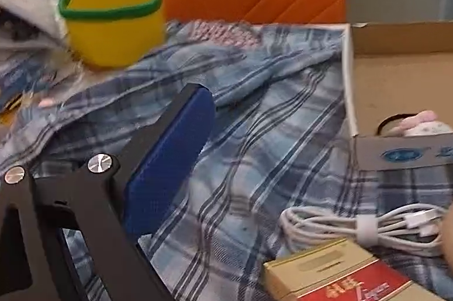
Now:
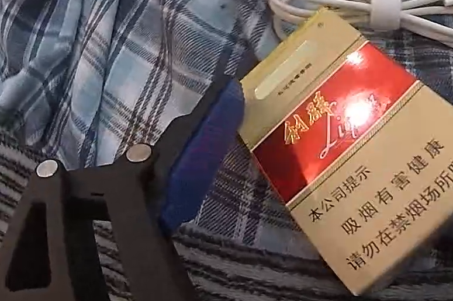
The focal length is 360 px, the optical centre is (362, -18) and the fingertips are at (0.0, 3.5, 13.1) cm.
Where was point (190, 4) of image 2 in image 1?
[222, 224]
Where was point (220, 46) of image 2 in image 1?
[247, 254]
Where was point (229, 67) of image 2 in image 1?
[255, 267]
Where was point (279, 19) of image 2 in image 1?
[290, 239]
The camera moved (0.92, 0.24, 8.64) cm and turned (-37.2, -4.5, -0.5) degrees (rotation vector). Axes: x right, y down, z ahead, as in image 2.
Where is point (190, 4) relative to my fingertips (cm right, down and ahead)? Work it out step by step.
Same point in image 1: (222, 224)
Lens distortion: too large to triangulate
Depth ≈ 15.9 cm
Right of the camera ≈ -8.3 cm
Down from the camera ≈ 1.0 cm
From the fingertips = (right, down, depth) - fingertips = (-8.3, 1.0, 15.9) - (0.0, 3.5, 13.1) = (-8.3, -2.5, 2.8) cm
Between the fingers? no
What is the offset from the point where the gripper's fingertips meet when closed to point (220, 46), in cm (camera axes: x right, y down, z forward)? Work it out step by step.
Same point in image 1: (247, 254)
Lens distortion: too large to triangulate
Depth ≈ 14.8 cm
Right of the camera ≈ -6.3 cm
Down from the camera ≈ 2.8 cm
From the fingertips = (right, down, depth) - fingertips = (-6.3, 2.8, 14.8) - (0.0, 3.5, 13.1) = (-6.3, -0.7, 1.7) cm
Between the fingers? no
